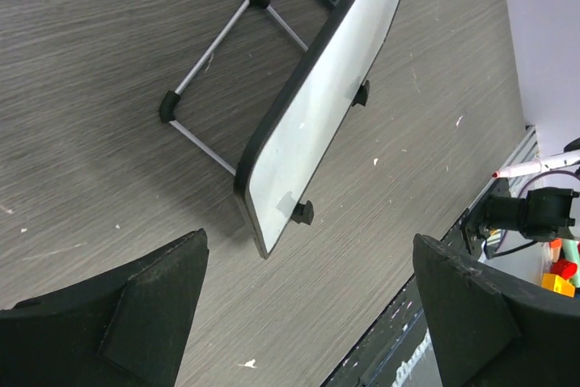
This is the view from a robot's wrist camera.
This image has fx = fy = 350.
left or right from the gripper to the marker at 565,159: Right
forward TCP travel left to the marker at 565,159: 3.4 inches
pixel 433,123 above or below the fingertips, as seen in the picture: Above
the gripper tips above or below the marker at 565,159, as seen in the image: Below
